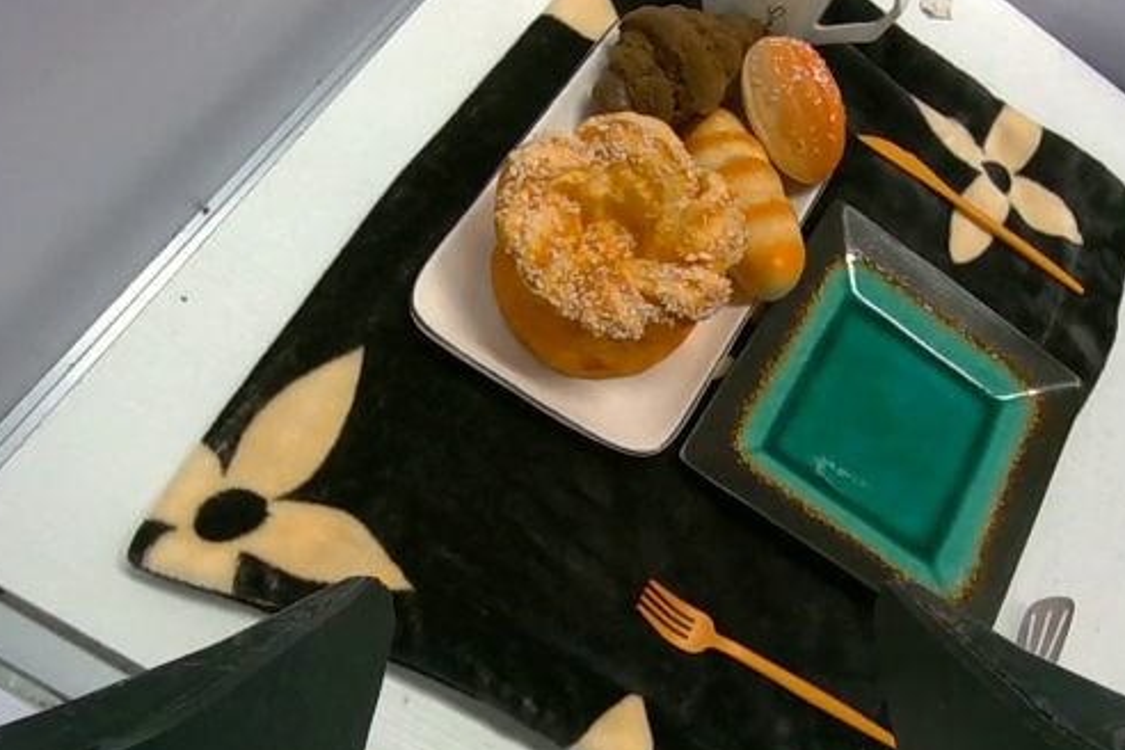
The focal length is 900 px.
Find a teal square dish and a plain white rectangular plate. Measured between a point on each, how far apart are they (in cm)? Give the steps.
Teal square dish: pixel (886, 419), depth: about 53.9 cm
Plain white rectangular plate: pixel (636, 415), depth: about 47.5 cm
Difference across the image: about 14.8 cm
Depth difference = 53.9 - 47.5 = 6.4 cm
Distance = sqrt(difference across the image^2 + depth difference^2) = sqrt(14.8^2 + 6.4^2) = 16.1 cm
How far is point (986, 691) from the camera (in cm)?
10.0
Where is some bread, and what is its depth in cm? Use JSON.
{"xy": [721, 147], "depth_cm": 50.1}
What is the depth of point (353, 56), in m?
0.510
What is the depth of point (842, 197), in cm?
55.6
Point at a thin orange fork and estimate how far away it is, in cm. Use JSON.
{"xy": [682, 625], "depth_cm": 46.8}
